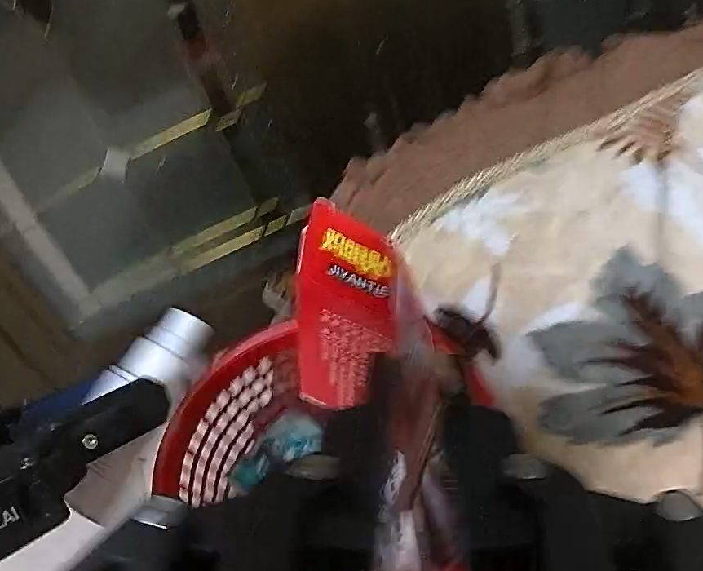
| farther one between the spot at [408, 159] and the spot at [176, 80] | spot at [176, 80] |
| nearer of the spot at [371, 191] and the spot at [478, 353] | spot at [478, 353] |
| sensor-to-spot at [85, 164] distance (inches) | 27.1 |
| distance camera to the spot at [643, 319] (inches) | 9.7 |
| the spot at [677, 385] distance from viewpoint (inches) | 8.4 |
